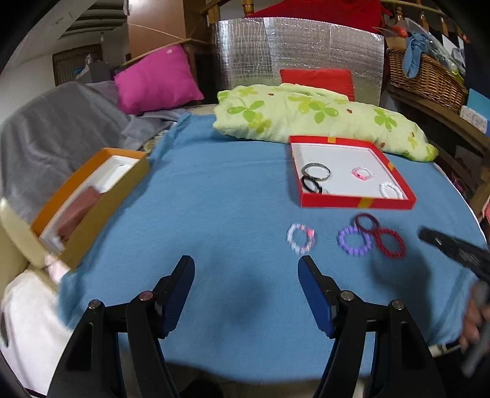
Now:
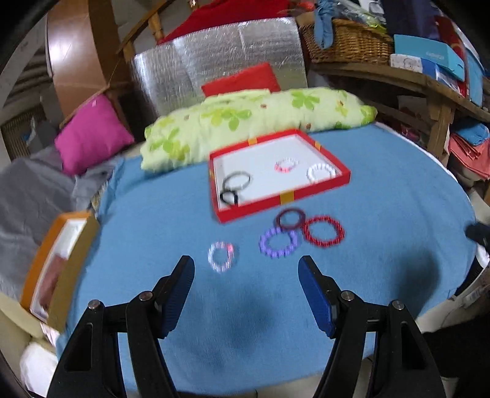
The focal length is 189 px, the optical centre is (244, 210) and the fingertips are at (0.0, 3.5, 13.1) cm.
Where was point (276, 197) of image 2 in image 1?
[355, 199]
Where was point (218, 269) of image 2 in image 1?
[297, 249]
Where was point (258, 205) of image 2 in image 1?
[338, 201]
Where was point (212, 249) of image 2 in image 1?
[293, 229]
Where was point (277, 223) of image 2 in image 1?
[355, 223]
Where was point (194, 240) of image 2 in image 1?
[270, 213]
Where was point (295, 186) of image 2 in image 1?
[370, 195]
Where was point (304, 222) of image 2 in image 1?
[377, 230]
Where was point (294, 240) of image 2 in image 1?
[368, 243]
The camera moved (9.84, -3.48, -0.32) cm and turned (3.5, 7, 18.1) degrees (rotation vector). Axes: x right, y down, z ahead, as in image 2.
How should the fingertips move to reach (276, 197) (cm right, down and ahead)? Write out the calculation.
In image 1: (355, 199)
Lens distortion: too large to triangulate
Estimated depth ~ 31.9 cm
Right of the camera = (x - centre x) * depth / focal length = (276 - 244) * 31.9 / 189 = 5.4 cm
Down from the camera = (y - centre y) * depth / focal length = (197 - 210) * 31.9 / 189 = -2.2 cm
Offset = (right, down, depth) - fingertips = (5.4, -2.2, 31.9) - (0.0, 3.5, 13.1) = (5.4, -5.7, 18.8) cm
Between the fingers? no
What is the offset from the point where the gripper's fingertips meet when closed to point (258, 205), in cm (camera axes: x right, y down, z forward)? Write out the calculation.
In image 1: (338, 201)
Lens distortion: too large to triangulate
Estimated depth ~ 32.4 cm
Right of the camera = (x - centre x) * depth / focal length = (258 - 244) * 32.4 / 189 = 2.4 cm
Down from the camera = (y - centre y) * depth / focal length = (205 - 210) * 32.4 / 189 = -0.9 cm
Offset = (right, down, depth) - fingertips = (2.4, -0.9, 32.4) - (0.0, 3.5, 13.1) = (2.4, -4.4, 19.3) cm
Between the fingers? no
